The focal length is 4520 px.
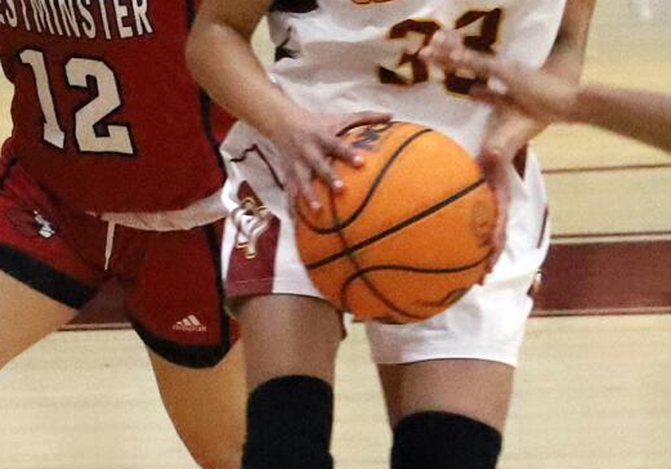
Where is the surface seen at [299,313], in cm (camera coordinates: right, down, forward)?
(-5, 11, 645)

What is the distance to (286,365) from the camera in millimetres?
6349

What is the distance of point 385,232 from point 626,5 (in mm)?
11027

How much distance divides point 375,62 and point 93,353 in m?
3.80

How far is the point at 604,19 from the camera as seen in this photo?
53.7 ft

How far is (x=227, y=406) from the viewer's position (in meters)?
7.72

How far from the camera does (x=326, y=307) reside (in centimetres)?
647

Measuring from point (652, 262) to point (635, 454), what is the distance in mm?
2395

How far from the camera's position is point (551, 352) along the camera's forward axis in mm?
10112

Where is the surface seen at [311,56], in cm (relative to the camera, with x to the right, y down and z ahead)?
(-4, -27, 675)

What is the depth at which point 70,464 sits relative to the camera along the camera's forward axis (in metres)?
9.05

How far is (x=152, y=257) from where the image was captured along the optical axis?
7.46 m

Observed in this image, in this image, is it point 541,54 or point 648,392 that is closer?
point 541,54

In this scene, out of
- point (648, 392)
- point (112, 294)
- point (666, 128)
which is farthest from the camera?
point (112, 294)

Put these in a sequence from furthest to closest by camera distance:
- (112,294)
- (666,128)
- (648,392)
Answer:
(112,294) → (648,392) → (666,128)

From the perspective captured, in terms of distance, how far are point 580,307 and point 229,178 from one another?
3.85 metres

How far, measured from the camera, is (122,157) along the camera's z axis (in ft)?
23.8

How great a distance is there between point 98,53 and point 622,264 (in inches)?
165

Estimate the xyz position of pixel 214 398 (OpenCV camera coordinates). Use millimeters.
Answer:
(-205, 278, 7680)

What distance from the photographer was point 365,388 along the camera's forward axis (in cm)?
990

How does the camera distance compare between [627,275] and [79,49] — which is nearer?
[79,49]

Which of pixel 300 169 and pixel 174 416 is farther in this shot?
pixel 174 416

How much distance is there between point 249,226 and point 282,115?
0.37m
